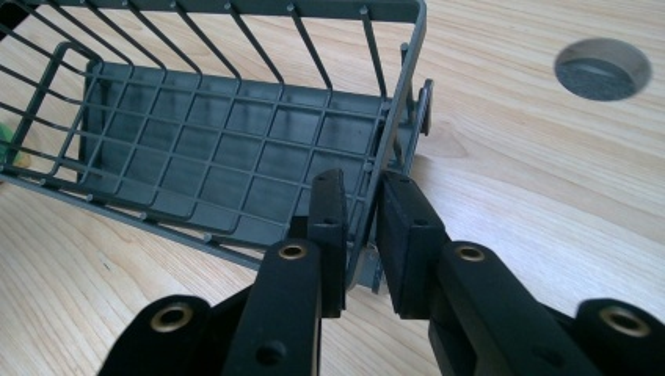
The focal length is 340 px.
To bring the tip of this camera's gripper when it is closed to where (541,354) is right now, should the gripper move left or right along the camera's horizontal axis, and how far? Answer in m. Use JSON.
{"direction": "right", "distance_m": 0.021}

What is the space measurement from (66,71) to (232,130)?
0.246 metres

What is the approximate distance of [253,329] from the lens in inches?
2.06

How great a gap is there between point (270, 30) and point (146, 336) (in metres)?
0.284

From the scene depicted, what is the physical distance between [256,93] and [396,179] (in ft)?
0.459

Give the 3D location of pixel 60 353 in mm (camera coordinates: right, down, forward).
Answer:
(-168, 102, 209)

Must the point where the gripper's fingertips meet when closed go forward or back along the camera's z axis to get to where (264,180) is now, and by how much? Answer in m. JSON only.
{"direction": "forward", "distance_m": 0.078}

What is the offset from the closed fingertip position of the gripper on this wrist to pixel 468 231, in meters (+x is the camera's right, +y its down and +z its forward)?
(0.066, 0.017, 0.074)

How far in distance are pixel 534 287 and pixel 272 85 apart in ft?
0.589

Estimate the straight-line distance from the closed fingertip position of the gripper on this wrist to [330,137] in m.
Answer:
0.082

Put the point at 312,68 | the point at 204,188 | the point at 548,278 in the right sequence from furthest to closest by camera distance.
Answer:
the point at 312,68
the point at 204,188
the point at 548,278

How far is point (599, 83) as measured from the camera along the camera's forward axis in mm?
207

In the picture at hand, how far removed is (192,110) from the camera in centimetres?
21.5

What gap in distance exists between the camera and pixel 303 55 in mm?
268

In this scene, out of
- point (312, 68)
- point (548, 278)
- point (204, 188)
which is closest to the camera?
point (548, 278)

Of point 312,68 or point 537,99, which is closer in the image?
point 537,99

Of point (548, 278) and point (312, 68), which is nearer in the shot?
point (548, 278)

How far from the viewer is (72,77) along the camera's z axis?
0.319m

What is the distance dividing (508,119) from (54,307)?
12.46 inches

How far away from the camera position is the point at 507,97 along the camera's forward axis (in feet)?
0.705

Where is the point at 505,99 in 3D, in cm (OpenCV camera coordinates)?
(11.0, -5.6, 21.5)

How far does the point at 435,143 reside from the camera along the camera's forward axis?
21.3cm

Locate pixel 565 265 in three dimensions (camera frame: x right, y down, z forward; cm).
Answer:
(11.7, 3.9, 16.9)

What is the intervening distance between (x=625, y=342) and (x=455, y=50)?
0.227 m

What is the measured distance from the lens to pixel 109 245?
234 millimetres

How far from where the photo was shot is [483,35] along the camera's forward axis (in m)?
0.239

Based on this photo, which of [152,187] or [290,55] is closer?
[152,187]
